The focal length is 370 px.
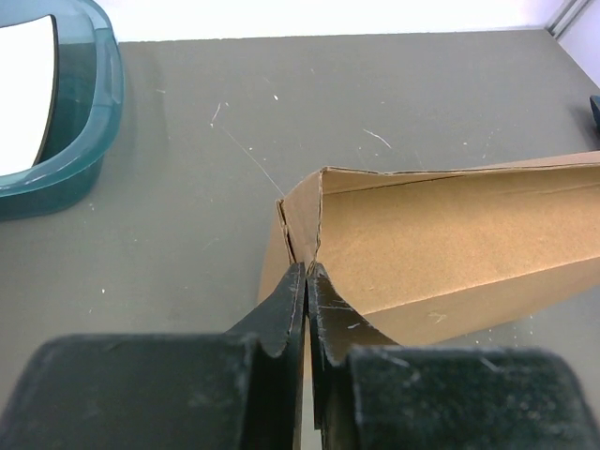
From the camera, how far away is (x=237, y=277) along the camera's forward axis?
1.101 feet

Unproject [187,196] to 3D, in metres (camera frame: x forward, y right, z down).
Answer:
(0.367, -0.118, -0.029)

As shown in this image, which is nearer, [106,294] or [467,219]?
[467,219]

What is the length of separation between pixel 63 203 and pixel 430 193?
325 mm

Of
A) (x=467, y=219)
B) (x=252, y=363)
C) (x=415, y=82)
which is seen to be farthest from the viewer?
(x=415, y=82)

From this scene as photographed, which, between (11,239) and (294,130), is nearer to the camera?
(11,239)

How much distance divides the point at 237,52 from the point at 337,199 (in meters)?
0.39

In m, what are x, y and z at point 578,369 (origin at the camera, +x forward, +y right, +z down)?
(0.349, 0.264, 0.139)

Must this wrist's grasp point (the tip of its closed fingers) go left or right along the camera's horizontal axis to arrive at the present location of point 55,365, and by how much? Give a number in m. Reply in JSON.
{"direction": "left", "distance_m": 0.024}

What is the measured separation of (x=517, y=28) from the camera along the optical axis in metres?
0.65

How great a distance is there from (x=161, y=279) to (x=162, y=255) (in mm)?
24

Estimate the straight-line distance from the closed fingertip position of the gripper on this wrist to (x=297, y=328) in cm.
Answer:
6.5

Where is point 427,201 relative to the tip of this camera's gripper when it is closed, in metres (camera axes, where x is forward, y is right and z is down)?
(0.042, 0.063, -0.032)

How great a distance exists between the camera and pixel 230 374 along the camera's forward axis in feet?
0.11

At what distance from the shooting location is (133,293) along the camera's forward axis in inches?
12.28

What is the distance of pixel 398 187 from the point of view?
0.19m

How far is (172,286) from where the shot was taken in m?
0.32

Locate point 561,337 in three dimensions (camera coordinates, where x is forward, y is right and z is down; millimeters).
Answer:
(362, 257, 112)

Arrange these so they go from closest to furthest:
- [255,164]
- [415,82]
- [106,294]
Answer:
[106,294]
[255,164]
[415,82]

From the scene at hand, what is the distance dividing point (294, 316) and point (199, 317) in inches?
9.60

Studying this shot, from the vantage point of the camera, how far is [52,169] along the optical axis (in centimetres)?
26.4

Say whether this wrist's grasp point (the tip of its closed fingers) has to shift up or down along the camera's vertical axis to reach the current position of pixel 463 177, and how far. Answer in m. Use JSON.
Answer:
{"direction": "up", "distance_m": 0.046}

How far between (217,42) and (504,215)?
1.442 feet

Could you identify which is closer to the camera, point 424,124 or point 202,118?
point 202,118

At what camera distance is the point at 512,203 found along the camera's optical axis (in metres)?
0.20

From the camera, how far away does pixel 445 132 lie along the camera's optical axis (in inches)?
18.87

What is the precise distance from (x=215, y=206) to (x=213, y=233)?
31 millimetres
